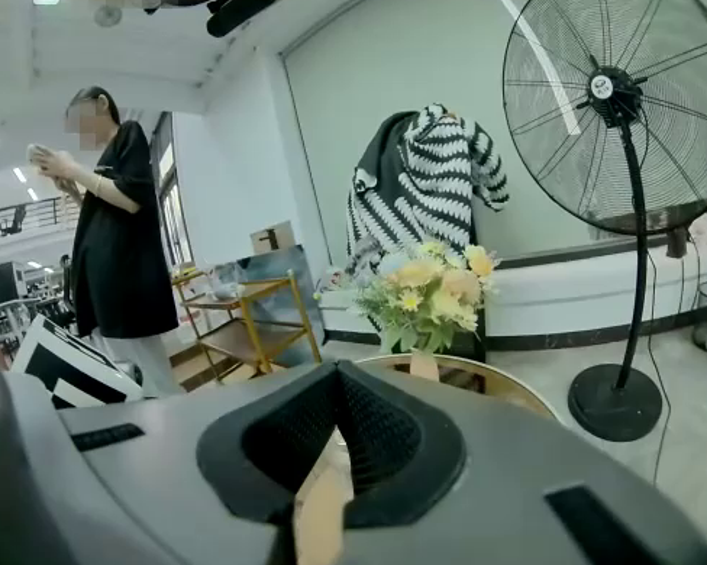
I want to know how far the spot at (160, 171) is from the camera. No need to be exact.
3.5 m

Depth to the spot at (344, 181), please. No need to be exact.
1.4 m

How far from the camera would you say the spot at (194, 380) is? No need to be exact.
1.2 m

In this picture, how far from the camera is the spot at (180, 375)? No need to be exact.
1.3 m

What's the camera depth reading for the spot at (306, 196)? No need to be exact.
1.6 m

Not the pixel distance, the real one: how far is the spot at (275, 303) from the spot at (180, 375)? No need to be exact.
0.9 m

